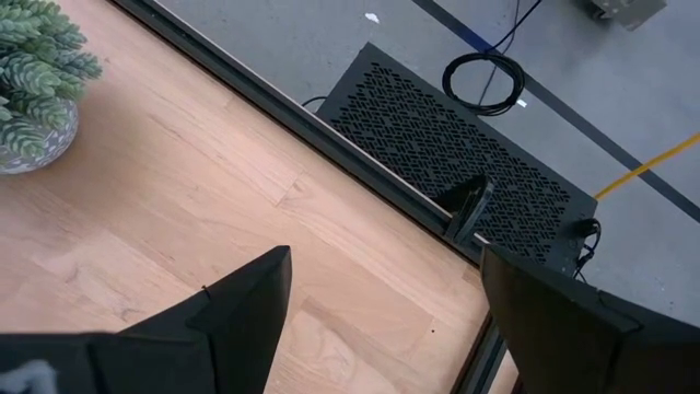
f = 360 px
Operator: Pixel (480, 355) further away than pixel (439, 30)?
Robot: No.
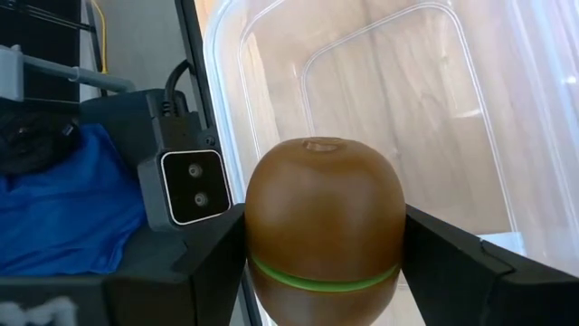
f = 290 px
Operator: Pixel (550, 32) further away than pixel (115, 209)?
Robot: No.
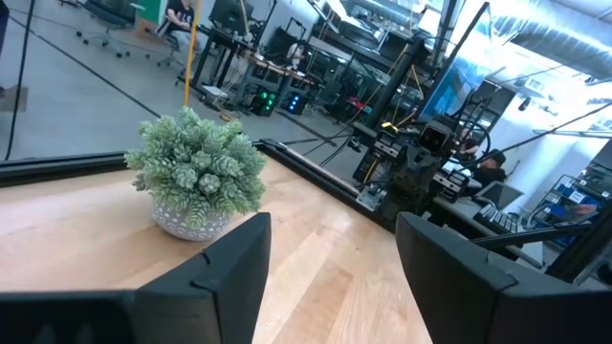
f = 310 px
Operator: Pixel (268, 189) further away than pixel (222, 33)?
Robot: No.
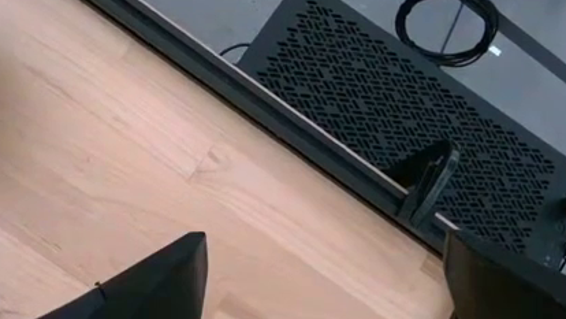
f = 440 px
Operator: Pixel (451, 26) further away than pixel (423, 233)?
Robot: Yes.
